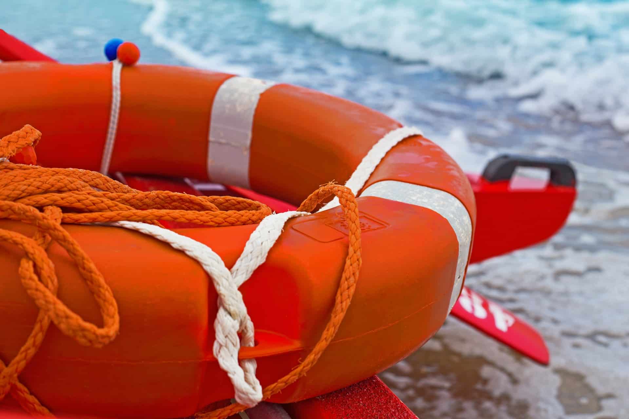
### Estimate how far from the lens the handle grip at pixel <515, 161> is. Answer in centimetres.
148.6 centimetres.

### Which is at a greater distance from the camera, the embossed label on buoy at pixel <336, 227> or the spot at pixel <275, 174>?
The spot at pixel <275, 174>.

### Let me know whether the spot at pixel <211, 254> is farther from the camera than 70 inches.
No.

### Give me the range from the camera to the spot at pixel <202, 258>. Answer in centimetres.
87.2 centimetres.

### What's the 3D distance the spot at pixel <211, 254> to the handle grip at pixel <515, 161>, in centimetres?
73.0 centimetres.

